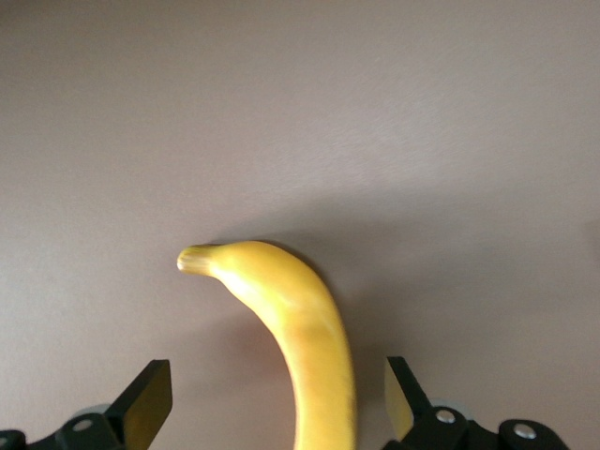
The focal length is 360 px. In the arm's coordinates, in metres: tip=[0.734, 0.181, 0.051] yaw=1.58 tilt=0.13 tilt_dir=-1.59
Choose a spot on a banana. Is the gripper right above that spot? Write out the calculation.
Banana: pixel (301, 319)
Where the gripper would land: (290, 341)
Error right in the picture: about 0.005 m
Error up in the picture: about 0.012 m
Picture right, in the arm's axes = (cos(yaw), sin(yaw)) = (cos(1.58), sin(1.58)) = (-0.009, 1.000)
Picture up, in the arm's axes = (-sin(yaw), cos(yaw)) = (-1.000, -0.009)
Move = error right * picture right + error up * picture up = 0.005 * (-0.009, 1.000) + 0.012 * (-1.000, -0.009) = (-0.012, 0.005) m
Target = tip + move = (0.734, 0.181) + (-0.012, 0.005) = (0.722, 0.186) m
Distance to move = sqrt((-0.012)^2 + 0.005^2) = 0.013 m
Lined up (within 0.02 m)? 0.013 < 0.02, so yes
